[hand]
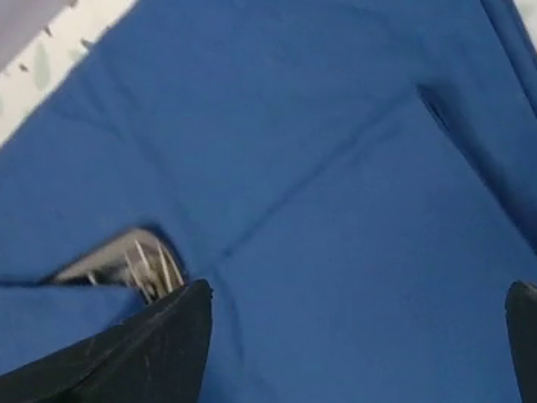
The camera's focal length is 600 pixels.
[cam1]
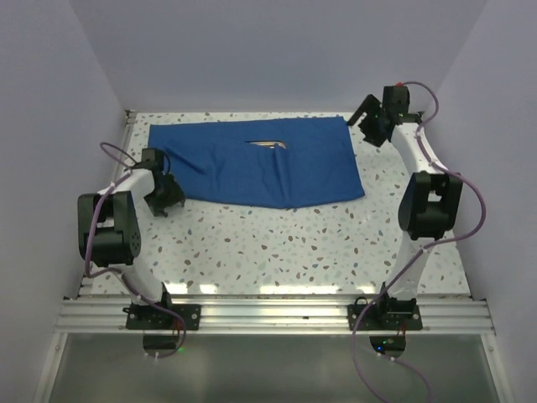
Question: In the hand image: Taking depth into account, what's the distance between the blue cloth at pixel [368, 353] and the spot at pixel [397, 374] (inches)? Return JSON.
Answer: {"answer_in": 0.8}

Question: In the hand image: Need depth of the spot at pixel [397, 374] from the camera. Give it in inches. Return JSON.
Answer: {"answer_in": 12.2}

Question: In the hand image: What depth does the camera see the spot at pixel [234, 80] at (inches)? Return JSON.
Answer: {"answer_in": 13.4}

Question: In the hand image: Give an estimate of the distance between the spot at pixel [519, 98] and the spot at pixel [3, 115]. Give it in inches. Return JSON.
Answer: {"answer_in": 15.7}

